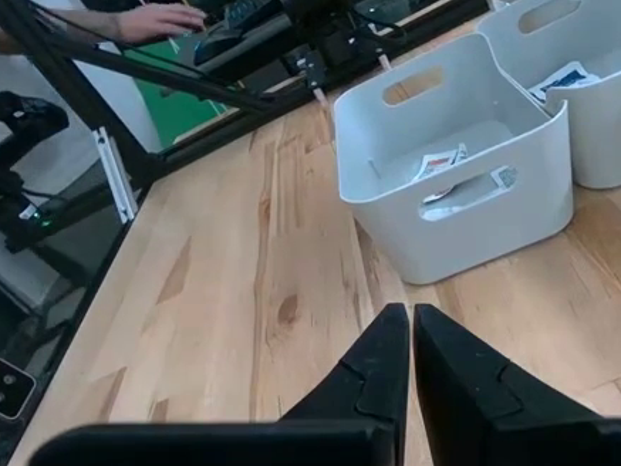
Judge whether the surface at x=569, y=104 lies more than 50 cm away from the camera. No.
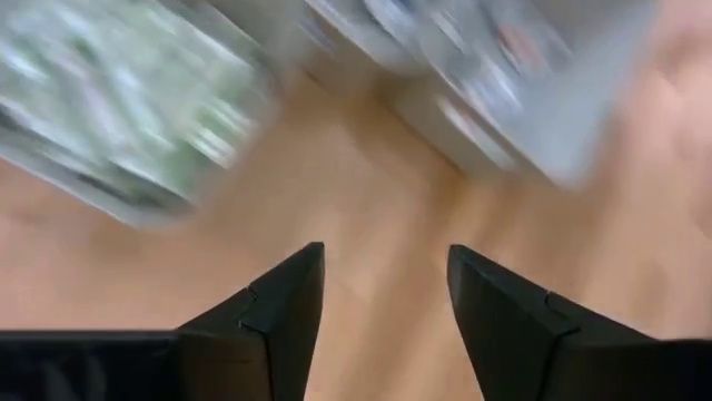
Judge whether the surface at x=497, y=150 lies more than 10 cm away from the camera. Yes.
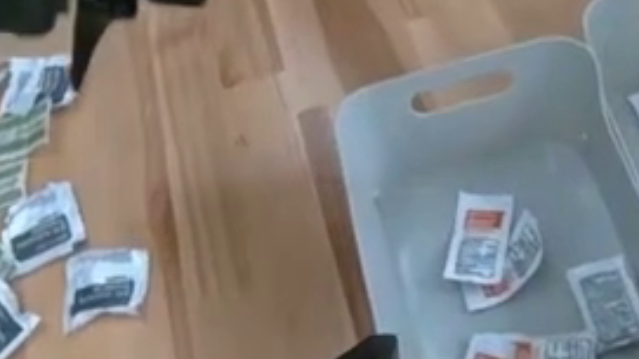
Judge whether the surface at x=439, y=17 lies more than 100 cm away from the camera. No.
